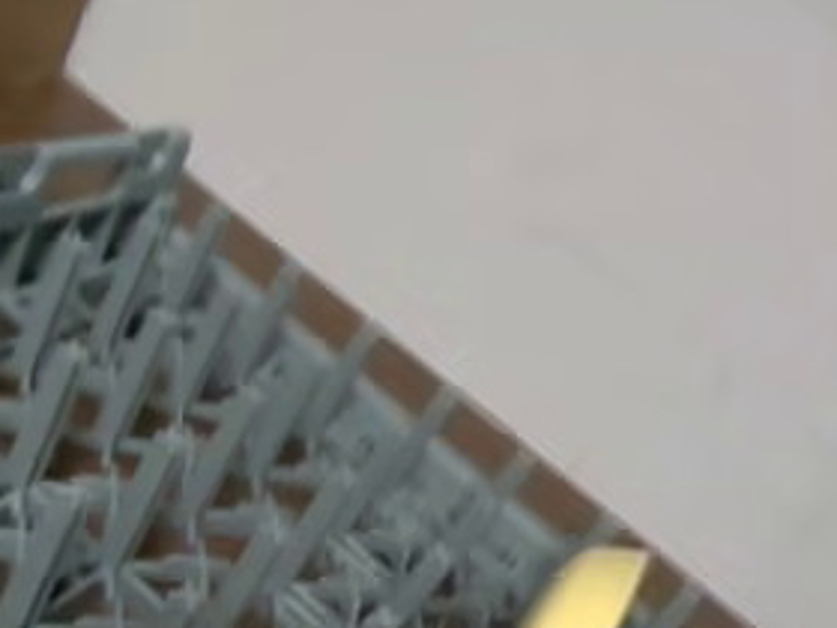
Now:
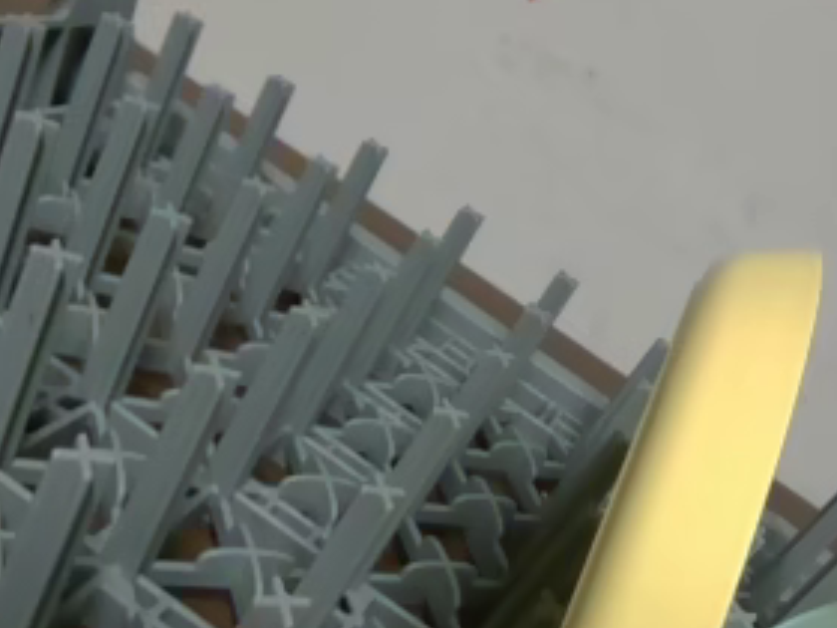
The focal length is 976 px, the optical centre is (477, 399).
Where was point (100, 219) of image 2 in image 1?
[131, 390]
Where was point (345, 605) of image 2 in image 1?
out of view
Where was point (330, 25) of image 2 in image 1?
[356, 178]
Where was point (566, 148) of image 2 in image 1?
[558, 304]
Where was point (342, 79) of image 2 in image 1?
[364, 225]
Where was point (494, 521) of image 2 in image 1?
out of view
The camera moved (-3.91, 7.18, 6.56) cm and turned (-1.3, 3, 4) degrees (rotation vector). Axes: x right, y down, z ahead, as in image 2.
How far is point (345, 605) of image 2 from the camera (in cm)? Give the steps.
Same point in image 1: out of view, so can't triangulate
Depth ≈ 32.2 cm
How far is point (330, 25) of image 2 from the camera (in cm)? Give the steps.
Same point in image 1: (356, 178)
Lens distortion: small
Without the rotation = (356, 178) rotated by (1.3, -3, -4) degrees = (287, 164)
Shift in y = 164 − 25 = 139 px
Pixels from centre = 164 − 399 = -235 px
Depth = (focal length × move down − pixels from centre × move ahead) ÷ shift = (976 × 7.18 − (-235) × 6.56) ÷ 139 = (7007.68 − (-1541.6)) ÷ 139 = 8549.28 ÷ 139 = 61.5 cm
